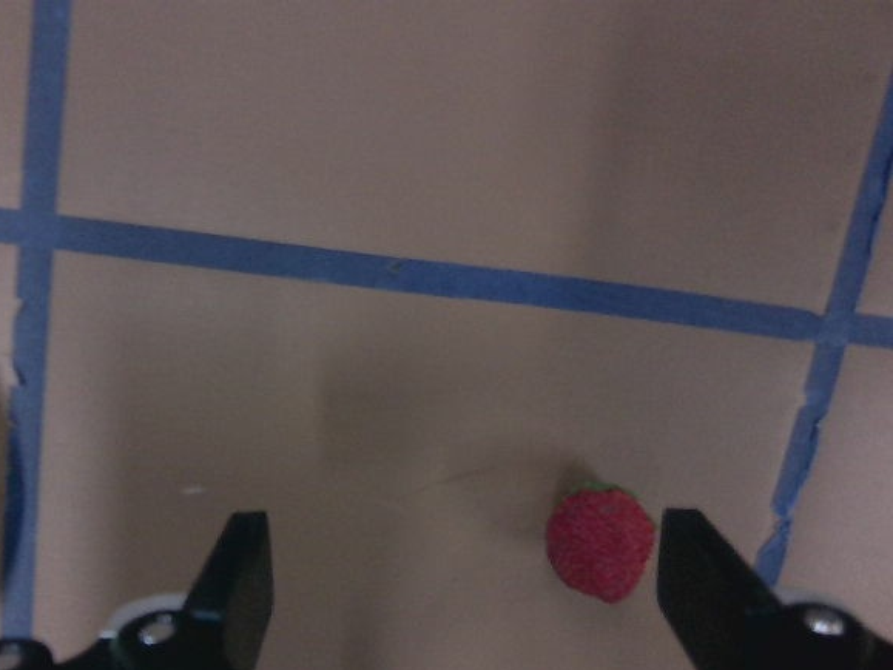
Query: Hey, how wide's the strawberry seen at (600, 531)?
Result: About 2.8 centimeters, judging by the image.
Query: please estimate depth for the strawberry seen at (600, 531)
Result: I'd estimate 20.0 centimeters.
